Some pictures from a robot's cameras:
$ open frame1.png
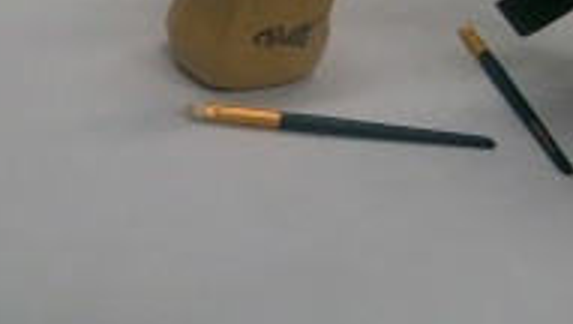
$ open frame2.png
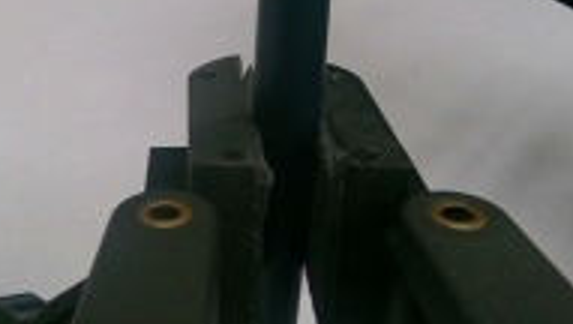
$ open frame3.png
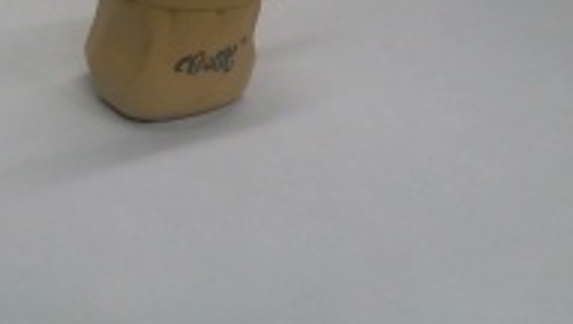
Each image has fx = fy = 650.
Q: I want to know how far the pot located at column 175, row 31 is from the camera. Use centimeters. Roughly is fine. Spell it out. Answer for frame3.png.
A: Twenty-eight centimetres.
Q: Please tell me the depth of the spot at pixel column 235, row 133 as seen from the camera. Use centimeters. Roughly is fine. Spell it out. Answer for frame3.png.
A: Thirty-one centimetres.
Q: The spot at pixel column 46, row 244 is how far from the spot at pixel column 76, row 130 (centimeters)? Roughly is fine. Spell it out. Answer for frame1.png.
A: Seven centimetres.
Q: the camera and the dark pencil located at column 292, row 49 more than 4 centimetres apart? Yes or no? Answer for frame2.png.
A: Yes.
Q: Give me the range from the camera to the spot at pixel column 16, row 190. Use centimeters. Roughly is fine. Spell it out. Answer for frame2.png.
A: Twenty-one centimetres.
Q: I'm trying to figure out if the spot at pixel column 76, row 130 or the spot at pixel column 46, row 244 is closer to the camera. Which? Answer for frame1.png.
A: The spot at pixel column 46, row 244.
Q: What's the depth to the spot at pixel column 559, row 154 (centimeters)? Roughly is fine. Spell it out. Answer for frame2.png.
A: Thirty-three centimetres.
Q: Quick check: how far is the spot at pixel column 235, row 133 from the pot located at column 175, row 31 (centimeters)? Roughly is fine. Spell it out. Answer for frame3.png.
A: Six centimetres.
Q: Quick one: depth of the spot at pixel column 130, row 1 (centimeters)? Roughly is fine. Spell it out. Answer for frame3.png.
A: Twenty-seven centimetres.
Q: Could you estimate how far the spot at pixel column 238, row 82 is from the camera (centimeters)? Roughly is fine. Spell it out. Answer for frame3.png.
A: Thirty-two centimetres.
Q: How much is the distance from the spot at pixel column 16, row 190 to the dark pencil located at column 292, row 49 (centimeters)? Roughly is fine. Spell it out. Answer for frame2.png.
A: Seventeen centimetres.
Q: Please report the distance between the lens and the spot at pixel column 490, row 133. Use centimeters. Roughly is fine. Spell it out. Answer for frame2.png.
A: Thirty-three centimetres.
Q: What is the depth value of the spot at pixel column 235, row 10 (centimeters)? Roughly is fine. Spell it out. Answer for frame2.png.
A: Thirty-three centimetres.
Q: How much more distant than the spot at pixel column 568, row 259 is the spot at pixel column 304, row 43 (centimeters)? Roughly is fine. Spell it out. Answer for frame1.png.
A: Four centimetres.
